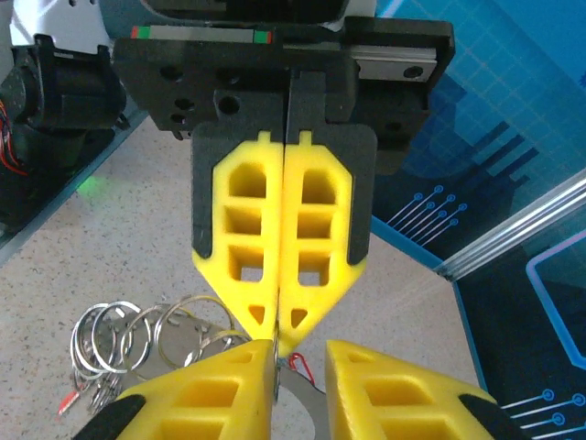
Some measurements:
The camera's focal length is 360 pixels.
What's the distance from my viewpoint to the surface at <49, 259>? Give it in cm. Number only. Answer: 34.4
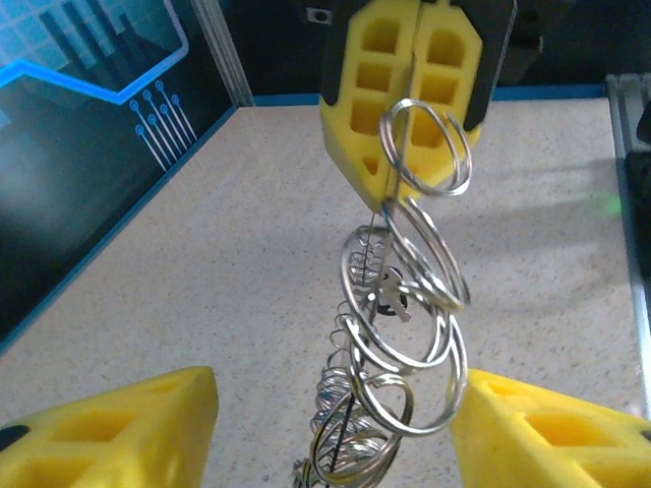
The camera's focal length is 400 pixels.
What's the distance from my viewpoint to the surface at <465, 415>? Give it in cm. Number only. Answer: 8.3
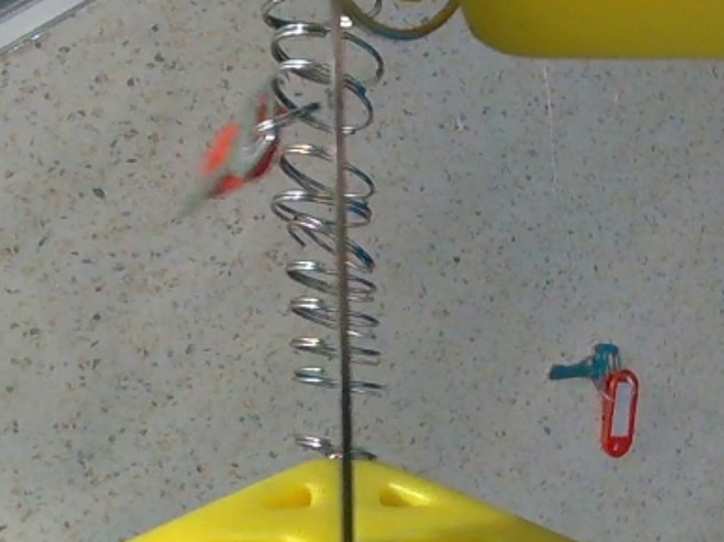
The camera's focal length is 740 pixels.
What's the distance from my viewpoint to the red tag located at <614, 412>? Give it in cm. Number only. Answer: 41.5
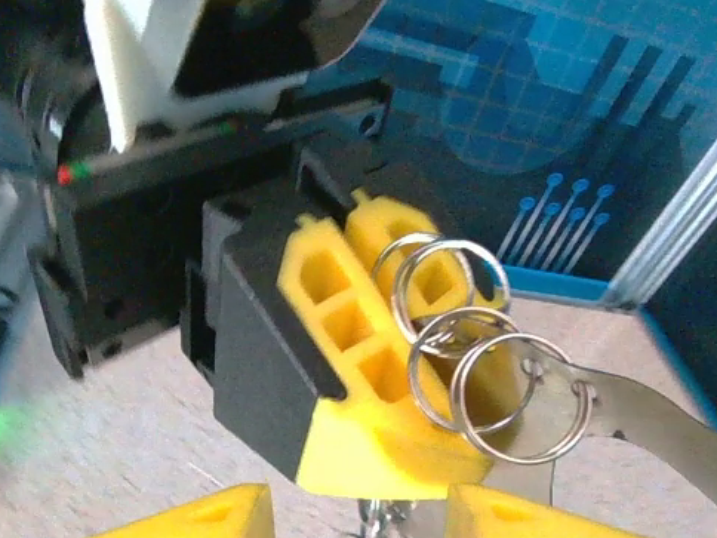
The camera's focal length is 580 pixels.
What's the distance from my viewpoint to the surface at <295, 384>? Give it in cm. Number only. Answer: 10.8
